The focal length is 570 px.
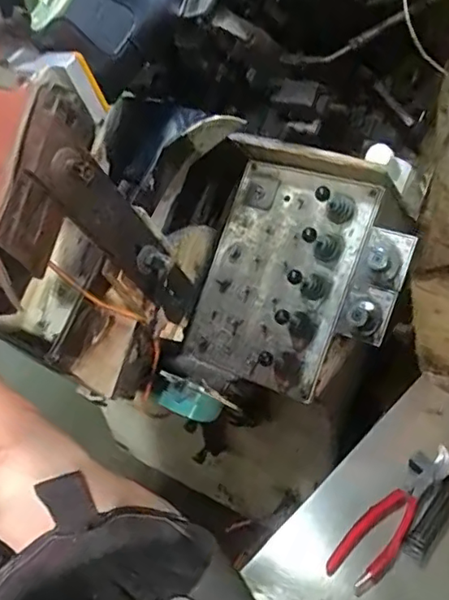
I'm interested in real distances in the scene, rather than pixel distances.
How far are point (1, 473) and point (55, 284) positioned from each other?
714 millimetres

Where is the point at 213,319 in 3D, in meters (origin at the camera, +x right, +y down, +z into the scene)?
(-0.017, 0.033, 0.929)

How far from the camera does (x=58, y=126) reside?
628mm

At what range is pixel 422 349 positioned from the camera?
28.1 cm

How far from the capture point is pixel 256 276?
91.3 centimetres

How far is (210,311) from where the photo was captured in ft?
3.064

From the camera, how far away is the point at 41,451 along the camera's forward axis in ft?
1.090

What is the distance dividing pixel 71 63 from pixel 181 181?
235 mm

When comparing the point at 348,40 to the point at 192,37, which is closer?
the point at 348,40

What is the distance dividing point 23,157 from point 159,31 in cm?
46.0

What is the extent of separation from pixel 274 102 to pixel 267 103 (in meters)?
0.012

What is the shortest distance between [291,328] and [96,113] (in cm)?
39.2

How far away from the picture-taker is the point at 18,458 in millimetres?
330

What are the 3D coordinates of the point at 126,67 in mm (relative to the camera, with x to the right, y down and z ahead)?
(-183, -439, 1124)

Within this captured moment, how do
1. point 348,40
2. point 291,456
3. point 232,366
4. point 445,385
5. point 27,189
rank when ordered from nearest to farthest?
point 445,385 < point 27,189 < point 348,40 < point 232,366 < point 291,456

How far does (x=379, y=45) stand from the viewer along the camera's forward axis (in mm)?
1051

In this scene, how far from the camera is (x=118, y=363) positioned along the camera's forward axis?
3.041 feet

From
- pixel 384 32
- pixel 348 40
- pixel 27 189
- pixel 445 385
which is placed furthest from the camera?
pixel 384 32

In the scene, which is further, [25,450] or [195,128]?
[195,128]

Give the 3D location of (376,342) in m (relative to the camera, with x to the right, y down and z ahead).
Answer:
(0.218, 0.062, 0.796)

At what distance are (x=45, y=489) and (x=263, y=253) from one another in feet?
2.272

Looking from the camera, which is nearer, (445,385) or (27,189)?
(445,385)

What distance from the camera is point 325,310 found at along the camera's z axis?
2.744ft
